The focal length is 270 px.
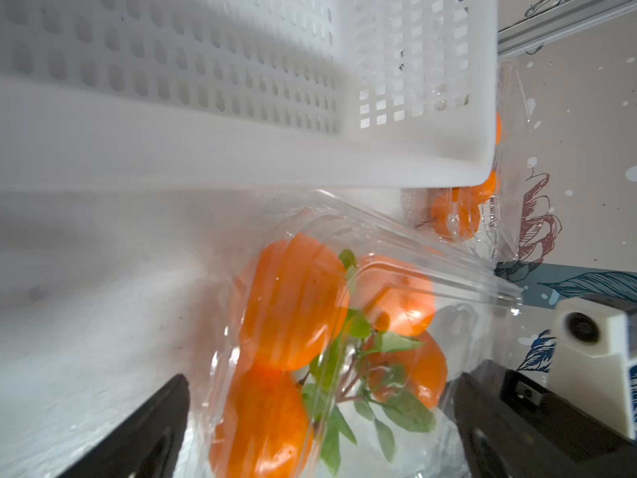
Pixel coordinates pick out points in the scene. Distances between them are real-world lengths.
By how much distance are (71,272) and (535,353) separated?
29.02 inches

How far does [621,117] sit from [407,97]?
506 mm

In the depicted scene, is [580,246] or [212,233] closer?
[212,233]

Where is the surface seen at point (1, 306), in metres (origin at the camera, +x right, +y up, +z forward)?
(-0.120, -0.024, 0.103)

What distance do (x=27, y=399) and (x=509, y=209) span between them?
0.71 metres

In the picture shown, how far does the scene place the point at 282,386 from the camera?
12.7cm

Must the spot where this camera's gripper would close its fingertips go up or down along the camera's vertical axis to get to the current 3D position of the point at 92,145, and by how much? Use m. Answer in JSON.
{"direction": "up", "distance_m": 0.062}

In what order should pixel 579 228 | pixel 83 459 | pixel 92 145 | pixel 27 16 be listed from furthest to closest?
pixel 579 228
pixel 27 16
pixel 83 459
pixel 92 145

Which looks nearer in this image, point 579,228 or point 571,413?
point 571,413

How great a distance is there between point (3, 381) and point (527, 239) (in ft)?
2.33

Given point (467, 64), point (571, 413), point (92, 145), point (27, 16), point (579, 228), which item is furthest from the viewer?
point (579, 228)

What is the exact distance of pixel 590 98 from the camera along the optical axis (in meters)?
0.47

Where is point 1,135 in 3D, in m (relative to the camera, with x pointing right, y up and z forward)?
(-0.042, 0.013, 0.035)

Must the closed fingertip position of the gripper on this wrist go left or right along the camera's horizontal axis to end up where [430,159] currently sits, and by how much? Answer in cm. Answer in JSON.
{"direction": "right", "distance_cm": 4.8}

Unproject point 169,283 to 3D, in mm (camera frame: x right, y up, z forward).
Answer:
(-78, -22, 143)

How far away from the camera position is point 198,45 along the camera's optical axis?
147 millimetres

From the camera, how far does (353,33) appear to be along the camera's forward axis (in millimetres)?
217

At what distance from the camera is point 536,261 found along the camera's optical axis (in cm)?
54.0

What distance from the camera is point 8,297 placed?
10.4cm

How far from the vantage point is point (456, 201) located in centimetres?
32.4

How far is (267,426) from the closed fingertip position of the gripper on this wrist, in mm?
42

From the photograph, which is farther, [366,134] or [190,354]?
[366,134]

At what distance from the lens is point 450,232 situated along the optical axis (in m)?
0.33

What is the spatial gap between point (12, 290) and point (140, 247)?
0.04 m

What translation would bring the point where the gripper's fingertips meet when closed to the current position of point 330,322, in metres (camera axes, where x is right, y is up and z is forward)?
(0.005, 0.009, 0.041)

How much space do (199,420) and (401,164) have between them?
168 mm

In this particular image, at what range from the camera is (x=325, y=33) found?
8.23 inches
